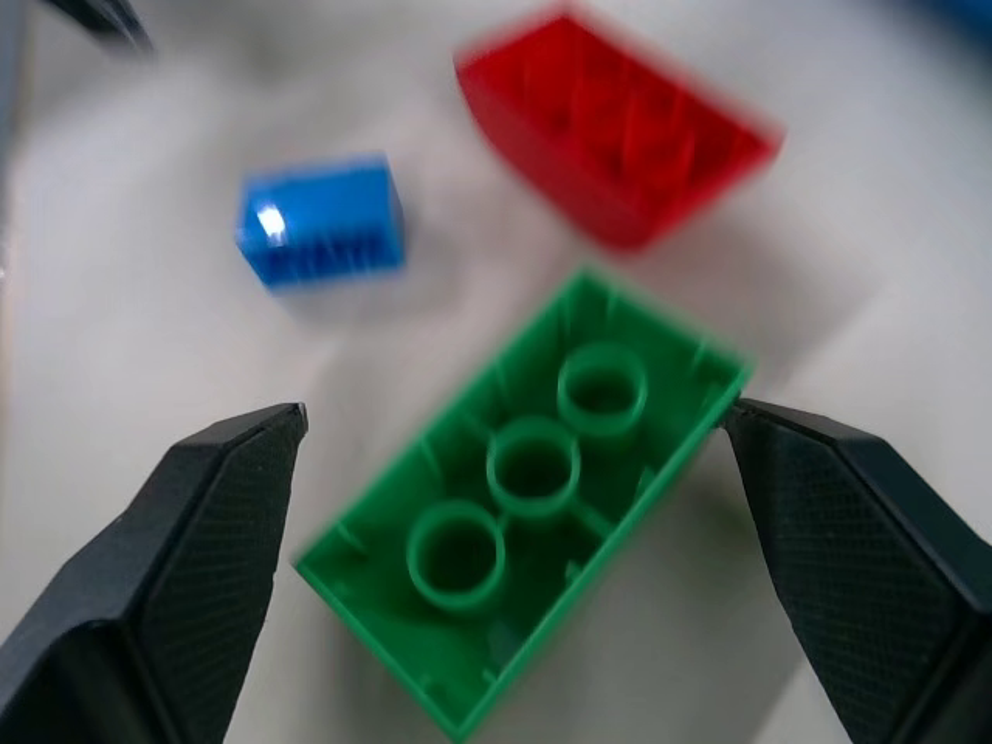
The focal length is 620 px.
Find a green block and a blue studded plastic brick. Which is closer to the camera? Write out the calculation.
Green block: pixel (493, 479), depth ≈ 8.9 cm
Blue studded plastic brick: pixel (315, 223), depth ≈ 12.6 cm
Depths: 8.9 < 12.6
Closer to the camera: green block
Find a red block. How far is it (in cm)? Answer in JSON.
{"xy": [605, 124], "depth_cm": 12.6}
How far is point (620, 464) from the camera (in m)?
0.10
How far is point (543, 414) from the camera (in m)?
0.10
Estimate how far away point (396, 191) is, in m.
0.15
